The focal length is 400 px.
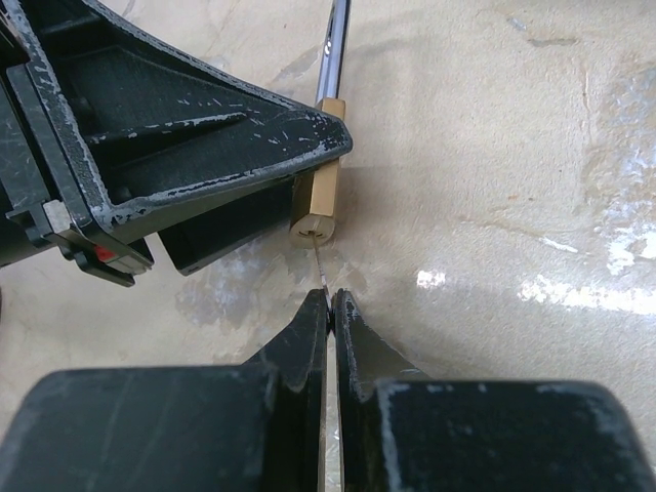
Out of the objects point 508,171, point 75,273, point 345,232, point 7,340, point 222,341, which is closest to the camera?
point 508,171

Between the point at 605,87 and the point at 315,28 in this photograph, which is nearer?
the point at 605,87

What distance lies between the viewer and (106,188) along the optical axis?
10.1cm

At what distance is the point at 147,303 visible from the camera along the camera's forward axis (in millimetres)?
255

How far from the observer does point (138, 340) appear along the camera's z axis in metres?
0.25

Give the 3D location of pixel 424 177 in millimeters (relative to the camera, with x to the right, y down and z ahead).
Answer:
(39, -33, 177)

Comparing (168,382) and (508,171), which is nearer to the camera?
(168,382)

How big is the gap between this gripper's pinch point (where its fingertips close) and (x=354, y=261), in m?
0.04

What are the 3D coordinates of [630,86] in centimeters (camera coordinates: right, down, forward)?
(10.7, -6.0, 14.4)

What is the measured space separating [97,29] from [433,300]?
0.15 metres

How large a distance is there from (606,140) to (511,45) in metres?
0.06

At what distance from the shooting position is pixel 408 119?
18.8 centimetres

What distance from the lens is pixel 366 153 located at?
196mm

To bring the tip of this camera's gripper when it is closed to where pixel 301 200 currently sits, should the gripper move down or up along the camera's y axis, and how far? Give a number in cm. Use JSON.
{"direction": "up", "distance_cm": 3.7}

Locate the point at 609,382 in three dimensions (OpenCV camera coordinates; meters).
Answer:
(0.088, 0.042, 0.128)

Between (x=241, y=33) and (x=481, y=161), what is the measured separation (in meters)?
0.20

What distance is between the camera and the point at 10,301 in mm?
351

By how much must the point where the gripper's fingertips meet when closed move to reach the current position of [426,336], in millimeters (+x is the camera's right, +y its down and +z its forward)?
(38, 16, 12)

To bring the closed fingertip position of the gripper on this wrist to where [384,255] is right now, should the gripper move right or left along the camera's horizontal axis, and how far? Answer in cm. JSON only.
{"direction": "right", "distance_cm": 2.3}

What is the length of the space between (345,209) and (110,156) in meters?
0.11

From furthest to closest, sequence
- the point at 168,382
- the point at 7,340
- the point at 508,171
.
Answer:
1. the point at 7,340
2. the point at 508,171
3. the point at 168,382

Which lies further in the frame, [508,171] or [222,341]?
[222,341]

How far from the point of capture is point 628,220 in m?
0.14

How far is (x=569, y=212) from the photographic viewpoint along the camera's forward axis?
0.476ft

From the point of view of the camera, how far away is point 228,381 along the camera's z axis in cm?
3.3

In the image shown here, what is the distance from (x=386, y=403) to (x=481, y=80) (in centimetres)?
17.5

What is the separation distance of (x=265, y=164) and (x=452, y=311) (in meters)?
0.09
